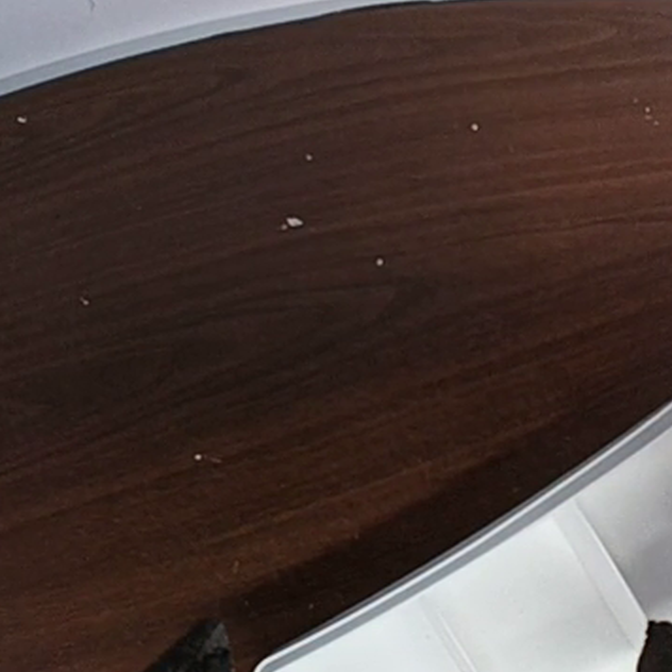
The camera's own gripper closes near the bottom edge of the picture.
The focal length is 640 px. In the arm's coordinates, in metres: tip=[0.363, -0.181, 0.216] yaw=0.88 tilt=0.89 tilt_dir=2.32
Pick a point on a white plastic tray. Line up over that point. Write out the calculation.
White plastic tray: at (495, 659)
Spot straight below the gripper: (365, 630)
Error right in the picture ~ 0.063 m
Error up in the picture ~ -0.014 m
Picture right, in the arm's axes = (cos(yaw), sin(yaw)) = (cos(0.88), sin(0.88)) = (0.637, 0.771)
Picture up, in the arm's axes = (-sin(yaw), cos(yaw)) = (-0.771, 0.637)
Move = error right * picture right + error up * picture up = 0.063 * (0.637, 0.771) + (-0.014) * (-0.771, 0.637) = (0.051, 0.040) m
New position = tip + move = (0.363, -0.181) + (0.051, 0.040) = (0.414, -0.141) m
Length of the move = sqrt(0.051**2 + 0.040**2) = 0.065 m
Lined up to begin with (within 0.02 m)? 0.065 >= 0.02, so no
